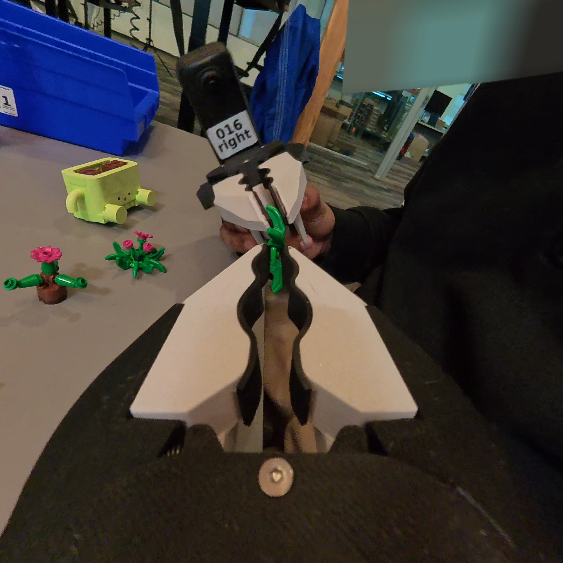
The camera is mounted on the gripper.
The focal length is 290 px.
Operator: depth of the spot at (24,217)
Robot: ~24.7 cm
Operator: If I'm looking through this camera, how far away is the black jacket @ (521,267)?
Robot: ~19.0 cm
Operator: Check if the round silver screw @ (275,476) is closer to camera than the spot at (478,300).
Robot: yes
